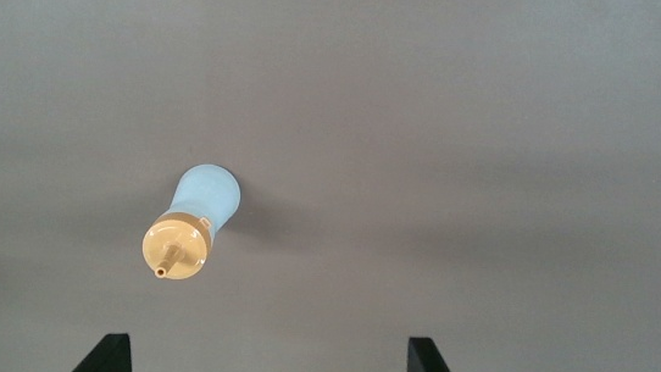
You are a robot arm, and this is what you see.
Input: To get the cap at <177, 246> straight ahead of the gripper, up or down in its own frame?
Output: Move the gripper down.
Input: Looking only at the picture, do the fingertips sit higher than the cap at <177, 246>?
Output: No.
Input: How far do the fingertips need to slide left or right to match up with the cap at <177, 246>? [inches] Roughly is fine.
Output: For the cap at <177, 246>: 3 in left.
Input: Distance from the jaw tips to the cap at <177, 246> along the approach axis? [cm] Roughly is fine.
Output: 21 cm.
